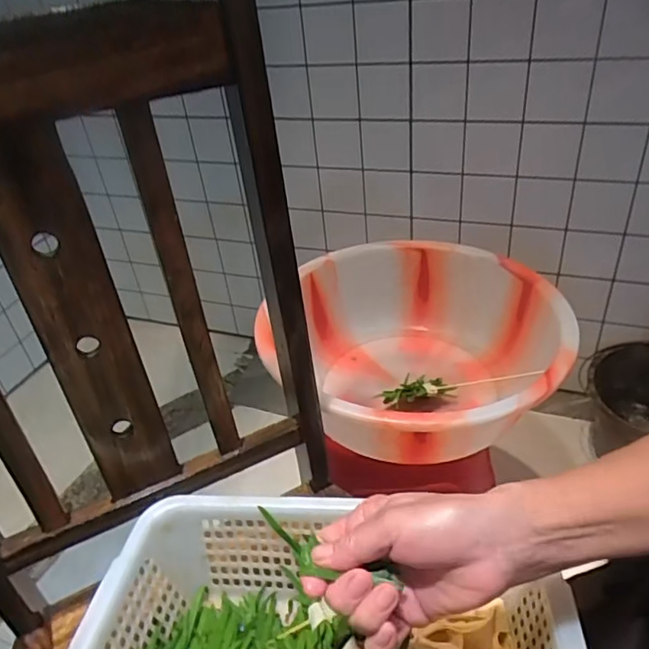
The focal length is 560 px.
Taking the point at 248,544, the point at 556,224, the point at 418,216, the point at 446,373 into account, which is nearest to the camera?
the point at 248,544

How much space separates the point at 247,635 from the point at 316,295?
50.8 cm

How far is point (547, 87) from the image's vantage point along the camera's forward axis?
0.960 metres

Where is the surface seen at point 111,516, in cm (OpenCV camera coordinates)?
(-20.3, 18.2, 53.4)

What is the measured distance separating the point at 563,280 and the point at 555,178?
8.41 inches

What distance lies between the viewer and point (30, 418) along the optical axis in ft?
2.528

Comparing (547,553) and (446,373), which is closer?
(547,553)

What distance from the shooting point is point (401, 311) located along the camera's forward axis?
3.070 feet

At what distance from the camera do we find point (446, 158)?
110.1cm

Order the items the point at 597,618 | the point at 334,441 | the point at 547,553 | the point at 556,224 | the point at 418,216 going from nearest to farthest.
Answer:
the point at 547,553 → the point at 597,618 → the point at 334,441 → the point at 556,224 → the point at 418,216

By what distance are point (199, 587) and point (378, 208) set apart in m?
0.882

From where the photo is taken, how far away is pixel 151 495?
54.4 cm

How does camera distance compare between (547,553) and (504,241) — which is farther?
(504,241)

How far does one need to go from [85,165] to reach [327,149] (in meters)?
0.760

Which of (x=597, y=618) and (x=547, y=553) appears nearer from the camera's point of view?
(x=547, y=553)

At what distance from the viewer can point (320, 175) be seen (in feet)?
3.956

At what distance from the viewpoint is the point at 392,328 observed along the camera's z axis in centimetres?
93.7

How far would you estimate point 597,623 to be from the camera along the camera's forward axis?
1.426 feet

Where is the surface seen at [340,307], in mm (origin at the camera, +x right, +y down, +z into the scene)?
(26, -28, 906)

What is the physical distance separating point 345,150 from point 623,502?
0.940 metres

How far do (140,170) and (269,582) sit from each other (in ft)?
1.253

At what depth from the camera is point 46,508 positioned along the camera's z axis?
1.649ft

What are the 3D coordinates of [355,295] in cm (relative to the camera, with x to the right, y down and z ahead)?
(5.0, -4.7, 91.7)
